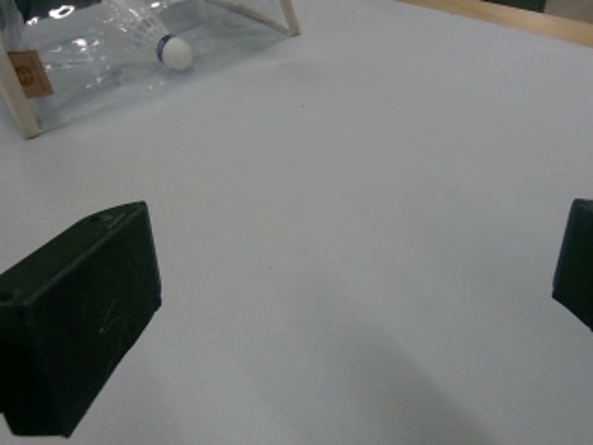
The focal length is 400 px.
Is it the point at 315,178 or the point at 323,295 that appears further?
the point at 315,178

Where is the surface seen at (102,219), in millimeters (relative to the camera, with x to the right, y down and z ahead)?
(-37, -1, 80)

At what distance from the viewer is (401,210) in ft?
0.68

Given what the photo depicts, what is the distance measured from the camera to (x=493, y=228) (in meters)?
0.19

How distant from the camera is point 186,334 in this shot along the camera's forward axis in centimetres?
17.5

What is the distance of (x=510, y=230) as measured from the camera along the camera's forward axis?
18.4 cm

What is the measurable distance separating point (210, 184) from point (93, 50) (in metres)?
0.30

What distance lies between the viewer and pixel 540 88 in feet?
0.87

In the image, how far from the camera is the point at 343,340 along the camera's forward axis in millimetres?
160

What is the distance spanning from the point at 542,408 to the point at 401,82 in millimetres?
240

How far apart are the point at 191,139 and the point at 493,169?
0.643 feet

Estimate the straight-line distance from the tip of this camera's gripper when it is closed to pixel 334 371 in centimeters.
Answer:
6.4

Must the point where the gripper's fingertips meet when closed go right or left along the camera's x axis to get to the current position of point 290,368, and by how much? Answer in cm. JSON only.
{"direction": "left", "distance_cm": 2.0}

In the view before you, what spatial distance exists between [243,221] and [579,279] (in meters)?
0.17

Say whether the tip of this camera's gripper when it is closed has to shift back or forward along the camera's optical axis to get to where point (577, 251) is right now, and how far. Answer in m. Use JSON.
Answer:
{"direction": "back", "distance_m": 0.032}

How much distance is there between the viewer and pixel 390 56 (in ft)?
1.08

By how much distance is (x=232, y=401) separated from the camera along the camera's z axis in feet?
0.50

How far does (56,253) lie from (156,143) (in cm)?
23.3

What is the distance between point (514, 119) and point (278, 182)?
0.15m

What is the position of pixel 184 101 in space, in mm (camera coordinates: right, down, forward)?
(-88, -96, 327)

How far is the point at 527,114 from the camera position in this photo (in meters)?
0.25

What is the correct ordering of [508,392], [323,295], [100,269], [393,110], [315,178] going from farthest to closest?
[393,110]
[315,178]
[323,295]
[508,392]
[100,269]

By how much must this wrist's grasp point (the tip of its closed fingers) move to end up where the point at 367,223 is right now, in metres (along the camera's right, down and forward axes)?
(0.019, -0.006, 0.093)

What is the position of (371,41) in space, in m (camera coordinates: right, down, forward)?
(0.068, -0.162, 0.357)

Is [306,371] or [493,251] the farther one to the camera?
[493,251]

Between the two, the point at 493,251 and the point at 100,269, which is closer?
the point at 100,269

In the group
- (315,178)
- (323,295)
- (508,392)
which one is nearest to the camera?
(508,392)
